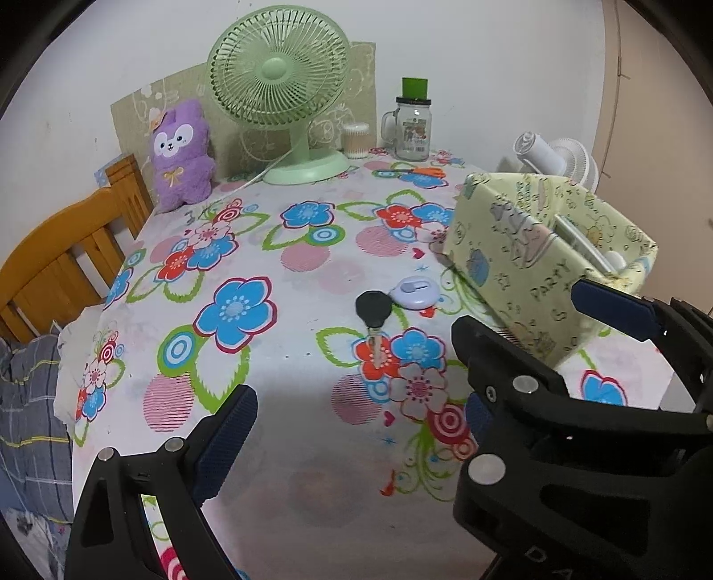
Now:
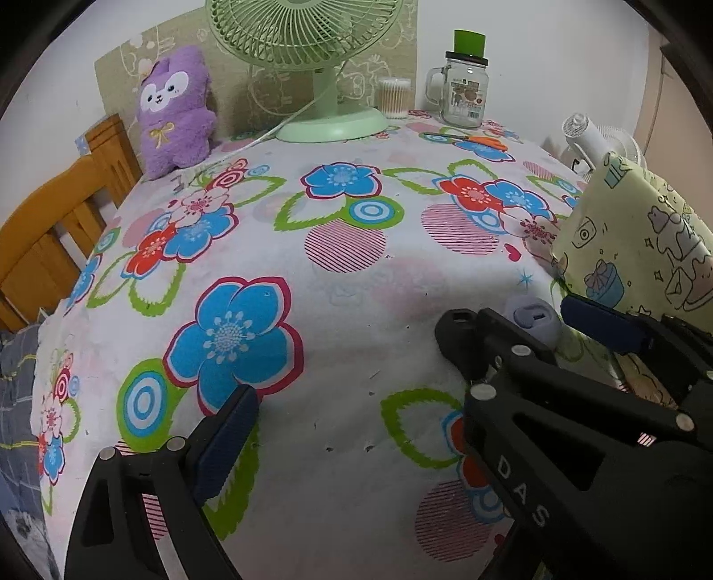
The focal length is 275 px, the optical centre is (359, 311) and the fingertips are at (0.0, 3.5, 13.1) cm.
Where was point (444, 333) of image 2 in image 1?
[360, 303]
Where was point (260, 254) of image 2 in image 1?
[253, 264]
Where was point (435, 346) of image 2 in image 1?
[351, 307]
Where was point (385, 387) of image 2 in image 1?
[320, 326]
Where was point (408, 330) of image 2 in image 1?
[336, 299]
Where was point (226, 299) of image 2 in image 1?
[233, 290]
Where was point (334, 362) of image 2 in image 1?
[294, 317]
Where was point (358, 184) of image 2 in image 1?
[318, 217]
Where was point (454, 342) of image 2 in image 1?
[364, 307]
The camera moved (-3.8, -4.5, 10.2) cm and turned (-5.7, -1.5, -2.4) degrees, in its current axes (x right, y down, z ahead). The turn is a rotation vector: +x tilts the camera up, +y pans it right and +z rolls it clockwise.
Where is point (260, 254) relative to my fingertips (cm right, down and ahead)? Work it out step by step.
Match in image 1: (253, 264)
Lens distortion: too large to triangulate
Depth by eye ≈ 17.6 cm
Right of the camera ≈ -6.8 cm
Down from the camera ≈ -3.9 cm
From the fingertips = (right, down, depth) − fingertips = (-6.8, -3.9, 17.6) − (0.0, 3.5, 13.1) = (-6.8, -7.4, 4.5) cm
Between the fingers? no
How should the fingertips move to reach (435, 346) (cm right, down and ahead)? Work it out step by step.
Match in image 1: (351, 307)
Lens distortion: small
Corrected for the turn = (351, 307) rotated by (5.7, 1.5, 2.4) degrees = (359, 279)
Shift in x = 359 − 435 = -76 px
Pixels from centre = 359 − 359 = 0 px
Depth = (focal length × move right − pixels from centre × move ahead) ÷ shift = (275 × (-3.8) − 0 × 10.2) ÷ (-76) = (-1045 − 0) ÷ (-76) = -1045 ÷ (-76) = 13.8 cm
Right of the camera = (x − centre x) × depth ÷ focal length = (435 − 359) × 13.8 ÷ 275 = 3.8 cm
Down from the camera = (y − centre y) × depth ÷ focal length = (346 − 311) × 13.8 ÷ 275 = 1.8 cm
From the fingertips = (right, down, depth) − fingertips = (3.8, 1.8, 13.8) − (0.0, 3.5, 13.1) = (3.8, -1.7, 0.7) cm
Between the fingers? maybe
